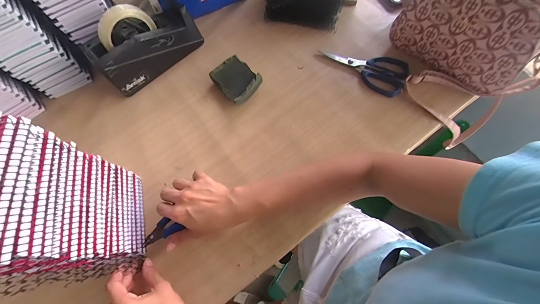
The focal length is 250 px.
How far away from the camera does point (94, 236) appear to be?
0.315 meters

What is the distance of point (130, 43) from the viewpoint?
46.2 cm

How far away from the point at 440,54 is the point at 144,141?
0.599 m

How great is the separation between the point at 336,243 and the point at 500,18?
0.490 metres

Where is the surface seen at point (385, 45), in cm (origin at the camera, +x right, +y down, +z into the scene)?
(25.0, -22.9, 54.0)

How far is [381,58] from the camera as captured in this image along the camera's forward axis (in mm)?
522

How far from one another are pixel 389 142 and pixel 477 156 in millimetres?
624

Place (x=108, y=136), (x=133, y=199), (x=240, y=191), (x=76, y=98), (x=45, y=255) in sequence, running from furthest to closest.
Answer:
(x=76, y=98), (x=108, y=136), (x=133, y=199), (x=240, y=191), (x=45, y=255)

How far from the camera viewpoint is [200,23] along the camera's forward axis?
58.7cm

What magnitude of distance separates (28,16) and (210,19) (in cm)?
32.7

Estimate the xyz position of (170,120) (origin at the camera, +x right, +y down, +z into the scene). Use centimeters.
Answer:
(-20.1, -6.4, 50.6)

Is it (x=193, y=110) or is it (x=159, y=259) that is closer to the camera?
(x=159, y=259)

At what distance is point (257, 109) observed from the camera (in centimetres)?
51.2

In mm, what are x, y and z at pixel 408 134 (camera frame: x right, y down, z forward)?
(260, -34, 471)

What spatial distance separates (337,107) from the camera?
0.496 metres

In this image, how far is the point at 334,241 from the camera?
1.780 feet

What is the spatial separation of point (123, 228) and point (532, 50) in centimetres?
69.7

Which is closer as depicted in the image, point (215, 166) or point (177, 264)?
point (177, 264)

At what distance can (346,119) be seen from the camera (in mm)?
486

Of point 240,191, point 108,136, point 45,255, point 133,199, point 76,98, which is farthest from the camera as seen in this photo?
point 76,98

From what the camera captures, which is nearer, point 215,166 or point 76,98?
point 215,166

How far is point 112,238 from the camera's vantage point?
1.150 ft

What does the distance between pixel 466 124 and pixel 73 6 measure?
942 millimetres
